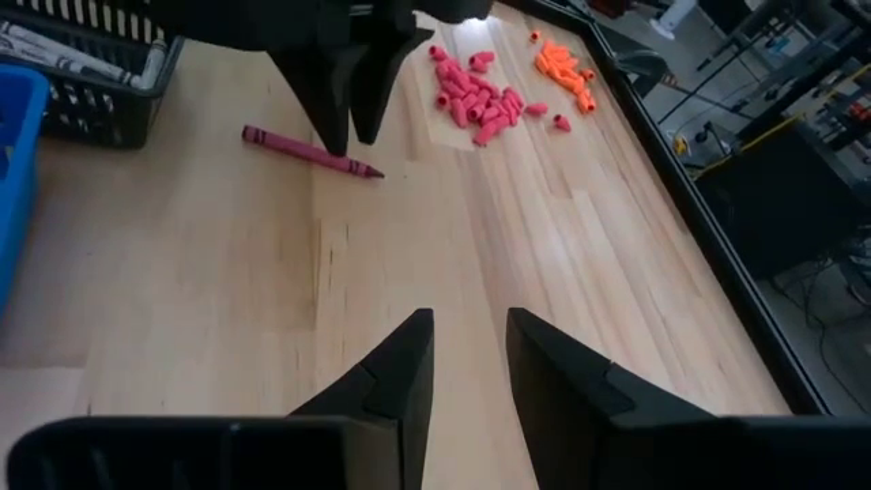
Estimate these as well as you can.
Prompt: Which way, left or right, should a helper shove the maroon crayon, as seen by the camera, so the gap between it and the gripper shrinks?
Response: right

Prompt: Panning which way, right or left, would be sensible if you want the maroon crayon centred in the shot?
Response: left

